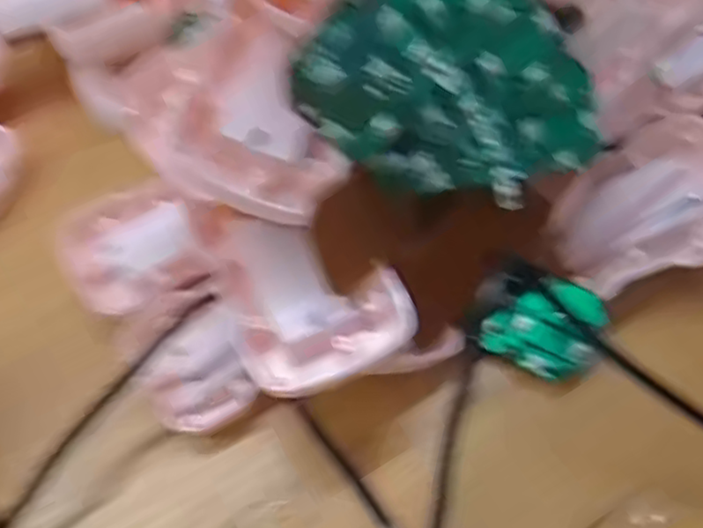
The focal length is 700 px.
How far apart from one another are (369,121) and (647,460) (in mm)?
154

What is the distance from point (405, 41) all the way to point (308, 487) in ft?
0.513

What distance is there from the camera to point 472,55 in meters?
0.218

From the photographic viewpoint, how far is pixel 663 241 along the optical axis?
0.271 m

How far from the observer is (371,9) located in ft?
0.659

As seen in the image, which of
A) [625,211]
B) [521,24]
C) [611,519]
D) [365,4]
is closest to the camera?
[365,4]

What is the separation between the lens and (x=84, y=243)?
0.966 ft

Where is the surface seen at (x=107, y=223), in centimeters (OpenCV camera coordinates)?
(-10.4, -1.7, 30.0)

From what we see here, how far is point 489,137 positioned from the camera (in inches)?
8.98

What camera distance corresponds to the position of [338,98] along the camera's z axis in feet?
0.664

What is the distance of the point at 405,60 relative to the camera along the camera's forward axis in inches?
8.18

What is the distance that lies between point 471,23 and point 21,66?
24.2 centimetres

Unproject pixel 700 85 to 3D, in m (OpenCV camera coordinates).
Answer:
(0.163, -0.083, 0.334)

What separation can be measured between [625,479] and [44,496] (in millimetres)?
209

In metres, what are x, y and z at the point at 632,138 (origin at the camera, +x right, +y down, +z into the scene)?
(0.111, -0.049, 0.280)

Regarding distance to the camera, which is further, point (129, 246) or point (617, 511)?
point (129, 246)

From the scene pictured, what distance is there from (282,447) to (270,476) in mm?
12

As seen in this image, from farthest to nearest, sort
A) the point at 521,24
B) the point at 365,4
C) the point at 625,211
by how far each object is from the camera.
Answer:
the point at 625,211 > the point at 521,24 > the point at 365,4

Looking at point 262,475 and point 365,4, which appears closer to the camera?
point 365,4

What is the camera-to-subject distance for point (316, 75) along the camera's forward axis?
0.654 ft

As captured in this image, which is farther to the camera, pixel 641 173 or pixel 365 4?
pixel 641 173

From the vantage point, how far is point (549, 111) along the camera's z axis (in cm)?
23.4
